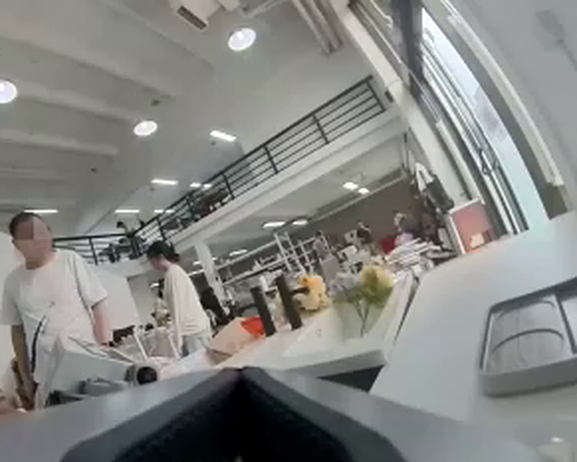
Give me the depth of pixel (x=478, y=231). 3.44 metres
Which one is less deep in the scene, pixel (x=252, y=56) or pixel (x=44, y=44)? pixel (x=44, y=44)
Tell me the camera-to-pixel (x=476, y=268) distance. 0.90 metres
